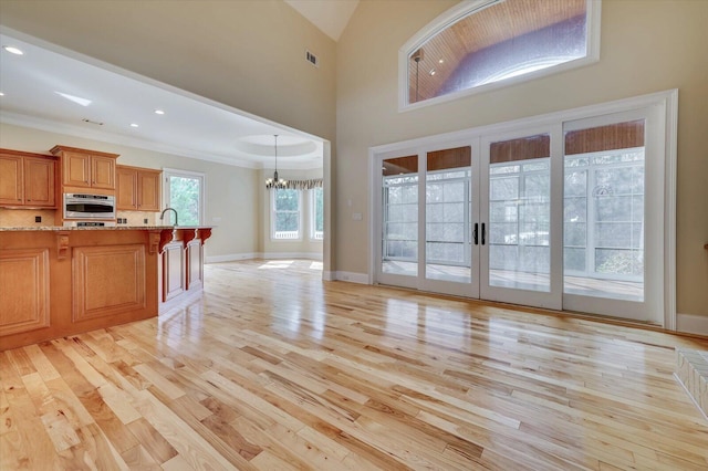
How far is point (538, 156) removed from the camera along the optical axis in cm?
361

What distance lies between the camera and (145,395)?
5.72 ft

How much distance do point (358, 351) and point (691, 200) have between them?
343 centimetres

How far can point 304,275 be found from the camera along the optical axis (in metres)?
5.97

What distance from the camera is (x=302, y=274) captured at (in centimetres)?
611

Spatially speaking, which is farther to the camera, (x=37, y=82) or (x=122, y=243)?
(x=37, y=82)

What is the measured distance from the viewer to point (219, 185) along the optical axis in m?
8.27

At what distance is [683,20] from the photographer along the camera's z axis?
281cm

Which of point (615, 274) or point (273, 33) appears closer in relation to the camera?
point (615, 274)

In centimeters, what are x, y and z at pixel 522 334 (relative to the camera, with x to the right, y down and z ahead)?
(157, 92, 276)

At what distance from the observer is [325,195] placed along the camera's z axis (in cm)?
548

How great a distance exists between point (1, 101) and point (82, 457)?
6.43 m

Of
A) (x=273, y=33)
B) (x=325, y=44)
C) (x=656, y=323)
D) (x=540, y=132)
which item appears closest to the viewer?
(x=656, y=323)

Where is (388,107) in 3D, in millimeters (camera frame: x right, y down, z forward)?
(569, -2087, 4836)

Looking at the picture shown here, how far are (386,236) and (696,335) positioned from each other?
3.60 m

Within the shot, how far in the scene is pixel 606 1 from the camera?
3135 mm

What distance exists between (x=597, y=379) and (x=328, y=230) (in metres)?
4.20

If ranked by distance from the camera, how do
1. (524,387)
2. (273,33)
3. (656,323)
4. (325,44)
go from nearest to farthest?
(524,387) → (656,323) → (273,33) → (325,44)

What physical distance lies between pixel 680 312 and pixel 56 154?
30.8 feet

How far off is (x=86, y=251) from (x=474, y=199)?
4.37m

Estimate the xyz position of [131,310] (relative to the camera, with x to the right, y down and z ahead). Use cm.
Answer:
(-236, 79, 313)

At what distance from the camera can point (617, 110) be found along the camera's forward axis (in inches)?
123
